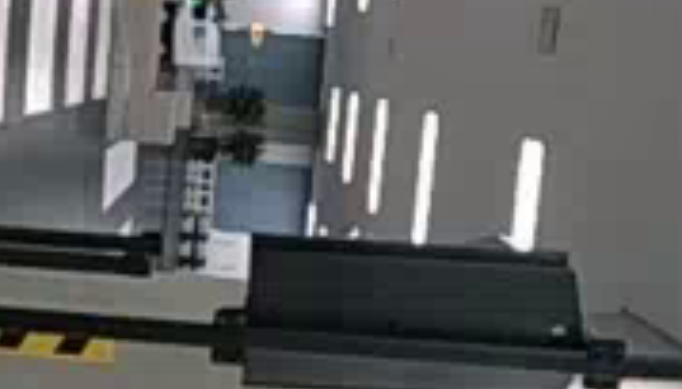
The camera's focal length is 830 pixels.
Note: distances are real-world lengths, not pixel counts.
(1) How distant is point (645, 154) from point (577, 43)? Roughly is fine. Write numbers in words.
Solution: three feet
(2) How distant is point (154, 253) from point (512, 93)? Roughly is fine. Write numbers in words.
Solution: ten feet
(3) How distant is point (81, 360) from point (554, 9)? Roughly is fine. Write numbers in words.
Solution: ten feet
(4) point (645, 154) vs point (554, 9), which is further away
Solution: point (554, 9)
(5) What is the distance between the camera and point (512, 93)? Roughly is fine. Write numbers in words.
Solution: sixteen feet
(6) closer one? point (154, 253) / point (215, 234)
Solution: point (154, 253)
